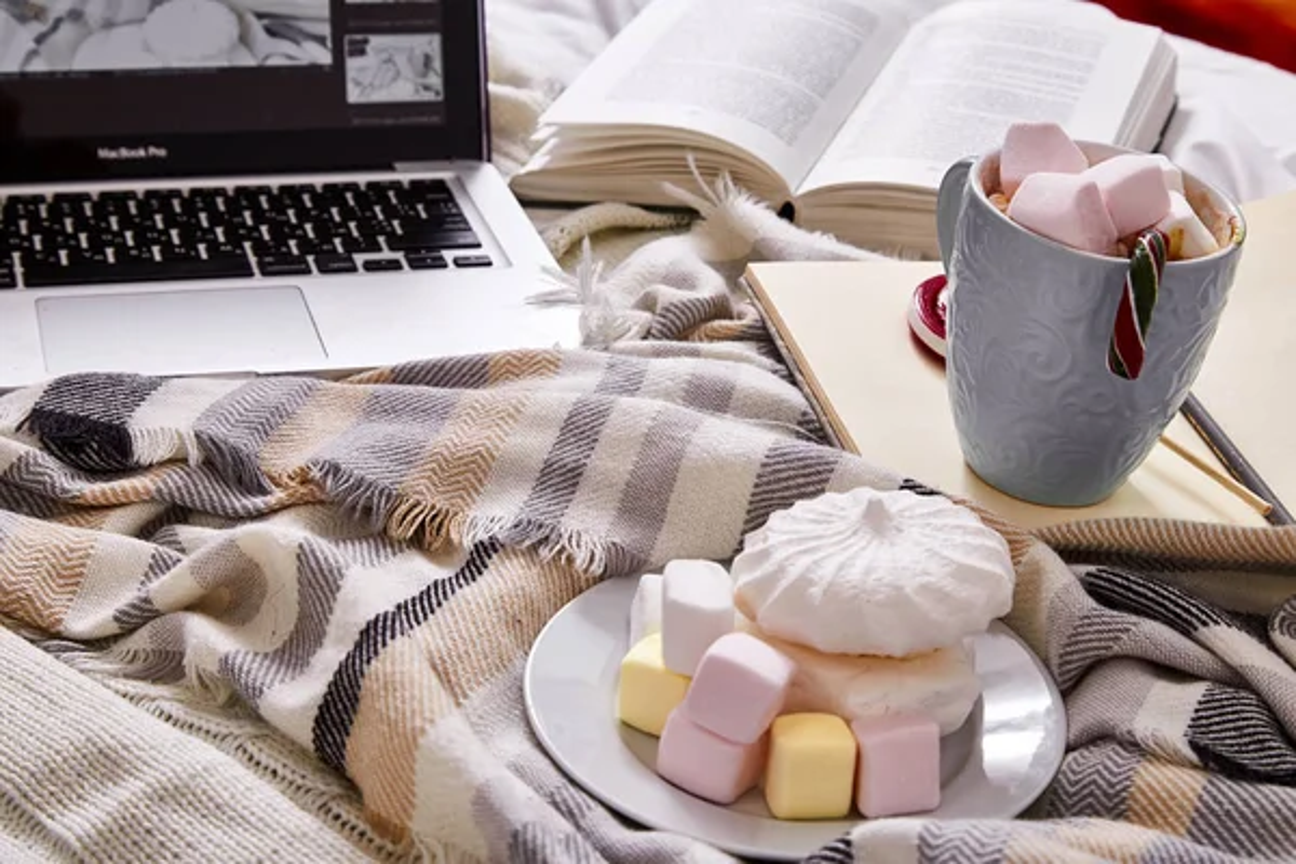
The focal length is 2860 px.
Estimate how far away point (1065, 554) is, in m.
0.938
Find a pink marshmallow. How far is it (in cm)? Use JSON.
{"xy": [739, 687], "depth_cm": 80.0}
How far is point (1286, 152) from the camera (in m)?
1.334
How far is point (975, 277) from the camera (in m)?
0.927
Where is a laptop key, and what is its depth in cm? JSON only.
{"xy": [135, 271], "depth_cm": 111.2}
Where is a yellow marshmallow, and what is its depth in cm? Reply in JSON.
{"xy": [811, 767], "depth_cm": 80.2}
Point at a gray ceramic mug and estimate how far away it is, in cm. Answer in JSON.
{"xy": [1063, 342], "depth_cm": 91.0}
